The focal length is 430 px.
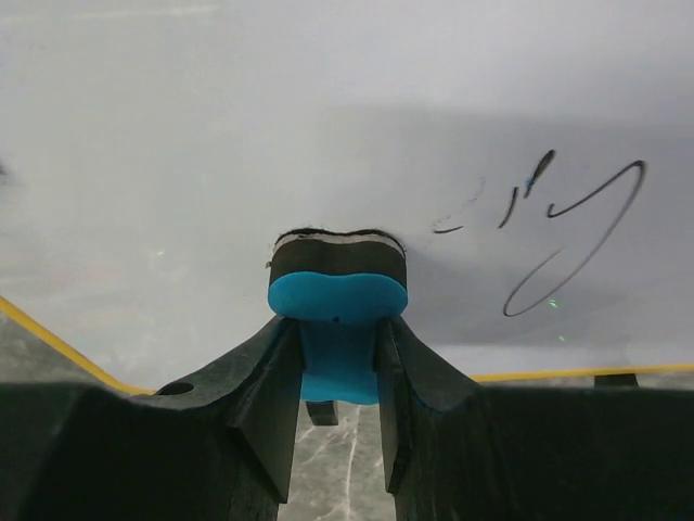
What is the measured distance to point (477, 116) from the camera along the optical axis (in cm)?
9.2

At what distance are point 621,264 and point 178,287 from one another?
143 millimetres

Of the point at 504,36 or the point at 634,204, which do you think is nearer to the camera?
the point at 504,36

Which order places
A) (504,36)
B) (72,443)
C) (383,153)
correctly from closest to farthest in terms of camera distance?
(72,443)
(504,36)
(383,153)

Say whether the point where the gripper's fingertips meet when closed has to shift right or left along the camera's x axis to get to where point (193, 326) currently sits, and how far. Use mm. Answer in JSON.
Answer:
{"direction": "left", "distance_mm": 55}

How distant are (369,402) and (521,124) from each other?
10.2 centimetres

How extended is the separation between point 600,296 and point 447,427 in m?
0.13

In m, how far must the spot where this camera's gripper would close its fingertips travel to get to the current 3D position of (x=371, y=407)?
0.14

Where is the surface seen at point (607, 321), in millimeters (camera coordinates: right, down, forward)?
(98, 25, 164)

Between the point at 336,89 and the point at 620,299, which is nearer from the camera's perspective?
the point at 336,89

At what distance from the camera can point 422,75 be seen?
0.08m

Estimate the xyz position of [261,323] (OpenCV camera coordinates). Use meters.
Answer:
(-0.034, 0.024, 0.156)

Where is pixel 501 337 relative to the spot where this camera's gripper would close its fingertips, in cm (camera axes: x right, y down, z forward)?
(6.5, 1.4, 2.4)

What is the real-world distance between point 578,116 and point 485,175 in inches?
0.92

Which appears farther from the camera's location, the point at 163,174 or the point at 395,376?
the point at 163,174

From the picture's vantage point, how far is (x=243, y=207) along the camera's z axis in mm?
113

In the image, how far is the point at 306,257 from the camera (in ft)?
0.37

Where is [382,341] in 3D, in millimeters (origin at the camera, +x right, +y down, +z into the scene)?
(7, 21, 110)

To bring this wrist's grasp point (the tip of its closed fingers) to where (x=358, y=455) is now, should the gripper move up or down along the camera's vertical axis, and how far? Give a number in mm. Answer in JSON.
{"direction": "down", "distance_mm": 114}

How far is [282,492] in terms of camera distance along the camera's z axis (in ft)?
0.33

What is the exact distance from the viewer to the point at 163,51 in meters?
0.08

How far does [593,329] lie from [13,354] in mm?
395

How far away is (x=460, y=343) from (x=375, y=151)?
10.6cm

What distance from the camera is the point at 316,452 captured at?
0.29 metres

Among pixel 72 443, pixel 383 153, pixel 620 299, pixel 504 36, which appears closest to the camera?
pixel 72 443

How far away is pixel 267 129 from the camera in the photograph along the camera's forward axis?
0.312 feet

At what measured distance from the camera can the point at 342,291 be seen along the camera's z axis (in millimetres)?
112
